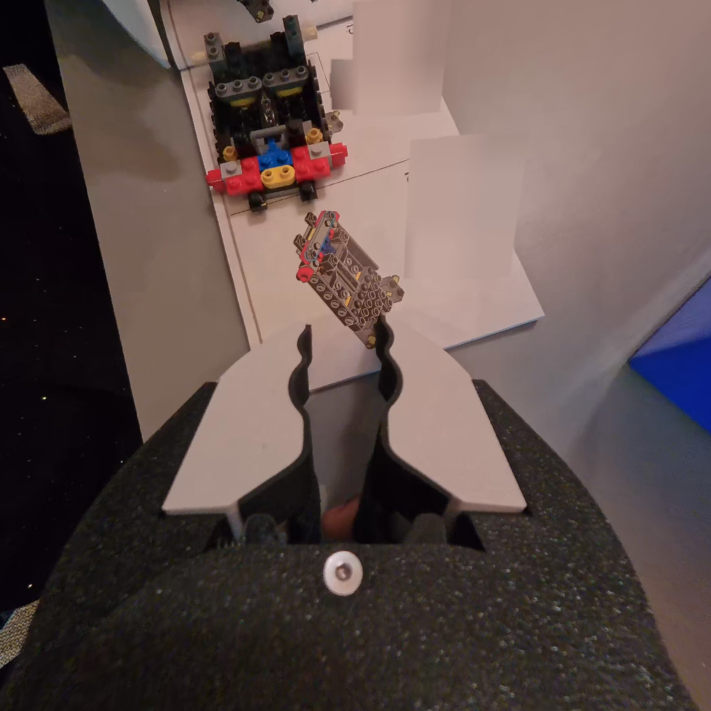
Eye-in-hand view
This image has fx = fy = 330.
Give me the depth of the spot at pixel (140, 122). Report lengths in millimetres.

The camera is 173 mm from the spot at pixel (140, 122).

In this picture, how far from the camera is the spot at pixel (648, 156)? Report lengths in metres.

0.156 m or so.

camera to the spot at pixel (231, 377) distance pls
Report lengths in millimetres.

Maybe 95 mm.

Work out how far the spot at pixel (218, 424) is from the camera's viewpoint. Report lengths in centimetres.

8.0 cm or so.

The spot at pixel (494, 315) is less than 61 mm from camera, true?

no

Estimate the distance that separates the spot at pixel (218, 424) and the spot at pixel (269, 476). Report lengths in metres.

Looks like 0.021 m.

